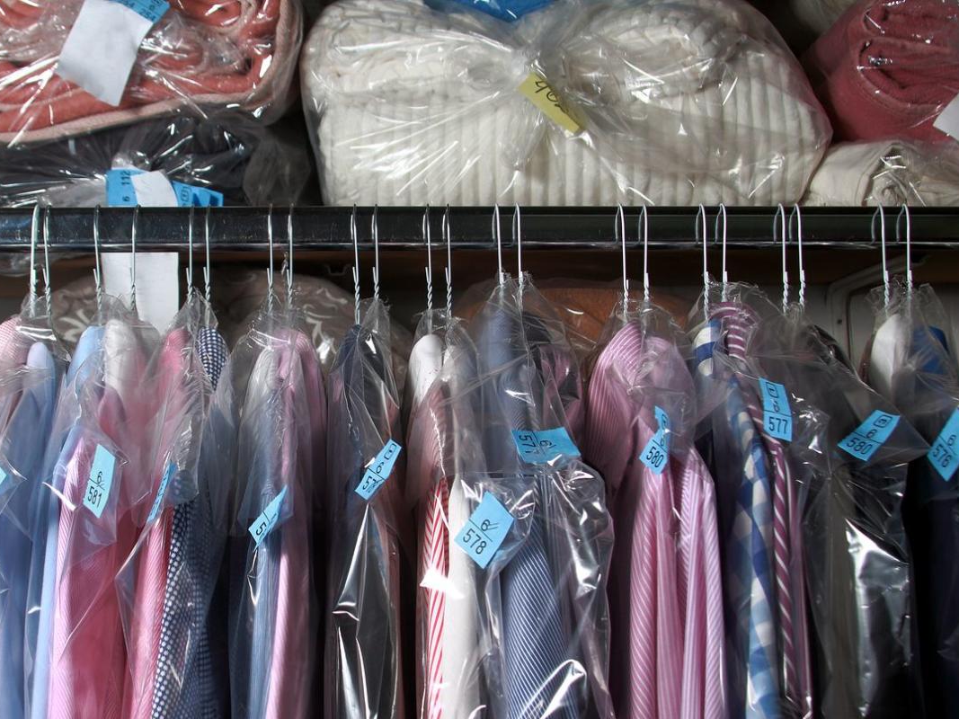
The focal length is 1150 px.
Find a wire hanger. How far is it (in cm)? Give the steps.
Location: (428, 269)
Edge pixels: (426, 204), (430, 332)
Span in the image = √((430 - 426)² + (332 - 204)²) = 128 px
True span ≈ 13.0 cm
Depth = focal length · true span / span in the image = 1150 · 13.0 / 128 = 116.8 cm
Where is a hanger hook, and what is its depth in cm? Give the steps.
Location: (357, 262)
Edge pixels: (354, 204), (358, 324)
Span in the image = √((358 - 354)² + (324 - 204)²) = 120 px
True span ≈ 12.2 cm
Depth = focal length · true span / span in the image = 1150 · 12.2 / 120 = 116.9 cm
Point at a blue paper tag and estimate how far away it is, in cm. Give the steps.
Location: (180, 190)
Edge pixels: (106, 185), (223, 199)
Span in the image = √((223 - 106)² + (199 - 185)²) = 118 px
True span ≈ 13.5 cm
Depth = focal length · true span / span in the image = 1150 · 13.5 / 118 = 131.6 cm
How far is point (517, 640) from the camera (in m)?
0.97
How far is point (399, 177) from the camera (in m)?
1.33
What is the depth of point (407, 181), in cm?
133.5
